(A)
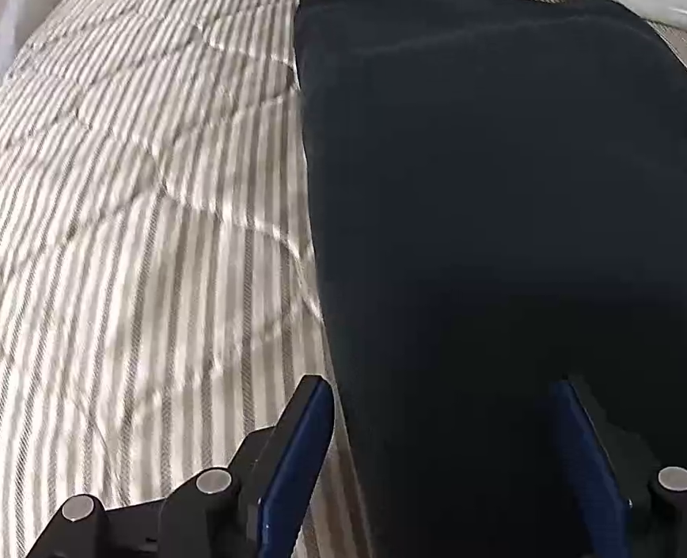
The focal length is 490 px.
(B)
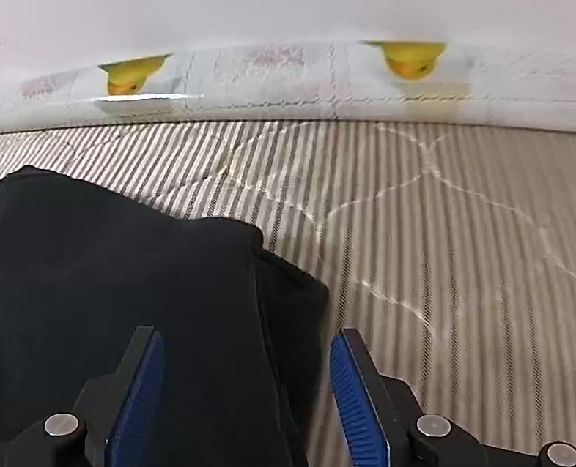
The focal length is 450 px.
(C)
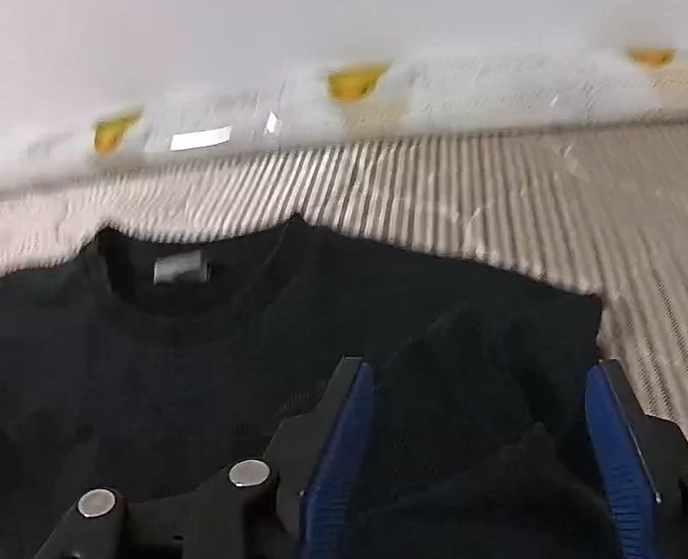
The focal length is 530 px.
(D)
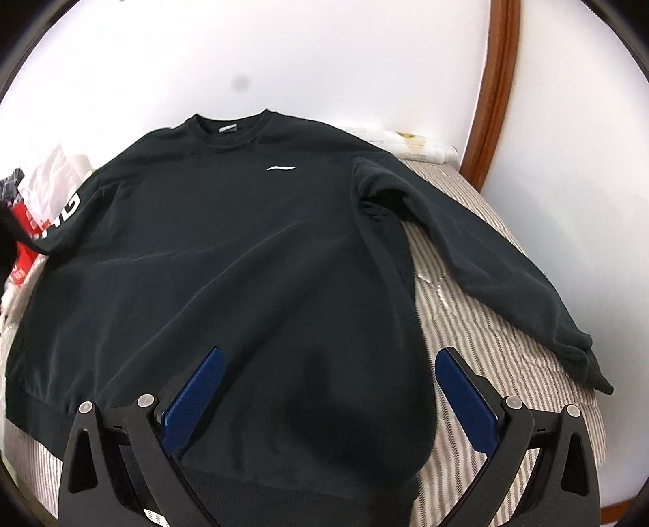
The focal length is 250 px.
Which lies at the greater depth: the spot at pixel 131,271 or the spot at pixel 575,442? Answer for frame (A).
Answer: the spot at pixel 131,271
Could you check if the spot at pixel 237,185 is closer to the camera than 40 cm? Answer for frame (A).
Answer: yes
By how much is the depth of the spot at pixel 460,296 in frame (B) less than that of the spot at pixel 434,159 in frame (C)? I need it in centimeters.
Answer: 13 cm
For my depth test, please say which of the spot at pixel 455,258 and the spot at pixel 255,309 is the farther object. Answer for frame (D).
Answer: the spot at pixel 455,258
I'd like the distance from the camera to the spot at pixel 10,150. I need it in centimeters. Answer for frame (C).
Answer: roughly 51 cm
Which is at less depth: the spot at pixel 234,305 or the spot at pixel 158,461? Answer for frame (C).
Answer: the spot at pixel 158,461
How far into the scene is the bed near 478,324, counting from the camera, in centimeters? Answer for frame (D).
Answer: roughly 19 cm
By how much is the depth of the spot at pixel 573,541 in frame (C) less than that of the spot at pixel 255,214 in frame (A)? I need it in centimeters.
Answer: 5 cm
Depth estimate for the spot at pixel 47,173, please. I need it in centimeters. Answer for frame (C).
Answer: roughly 51 cm
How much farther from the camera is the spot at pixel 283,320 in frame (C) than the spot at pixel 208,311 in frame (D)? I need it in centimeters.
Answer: 12 cm
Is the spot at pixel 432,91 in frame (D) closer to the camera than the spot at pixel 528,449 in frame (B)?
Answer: no
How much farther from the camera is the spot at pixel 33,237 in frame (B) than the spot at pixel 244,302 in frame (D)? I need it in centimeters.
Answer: 7 cm
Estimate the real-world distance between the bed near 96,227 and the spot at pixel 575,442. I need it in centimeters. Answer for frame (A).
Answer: roughly 22 cm
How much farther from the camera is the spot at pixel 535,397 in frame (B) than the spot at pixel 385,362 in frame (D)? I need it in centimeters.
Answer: 5 cm
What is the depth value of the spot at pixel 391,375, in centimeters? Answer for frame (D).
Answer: roughly 15 cm
